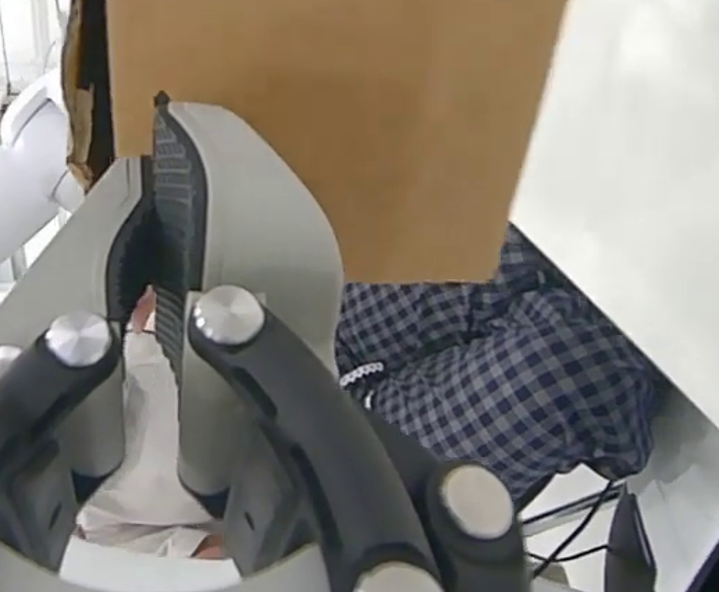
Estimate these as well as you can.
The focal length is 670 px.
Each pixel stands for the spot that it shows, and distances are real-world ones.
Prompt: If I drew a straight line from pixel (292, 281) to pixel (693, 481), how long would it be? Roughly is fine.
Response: 74 cm

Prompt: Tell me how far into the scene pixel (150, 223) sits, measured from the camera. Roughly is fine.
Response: 11 cm

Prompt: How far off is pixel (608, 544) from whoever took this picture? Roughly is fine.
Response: 89 cm

